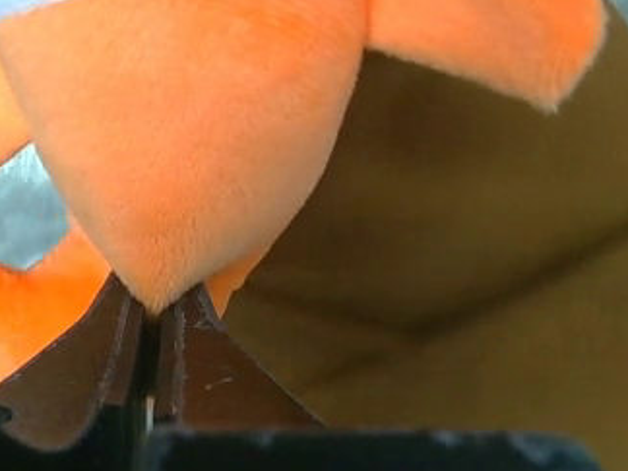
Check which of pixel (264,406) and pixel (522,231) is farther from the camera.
Pixel (522,231)
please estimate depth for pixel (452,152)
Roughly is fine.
About 9 in
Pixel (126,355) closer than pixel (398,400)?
Yep
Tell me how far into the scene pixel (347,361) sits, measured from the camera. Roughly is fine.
About 9 in
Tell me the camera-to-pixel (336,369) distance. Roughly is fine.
About 9 in
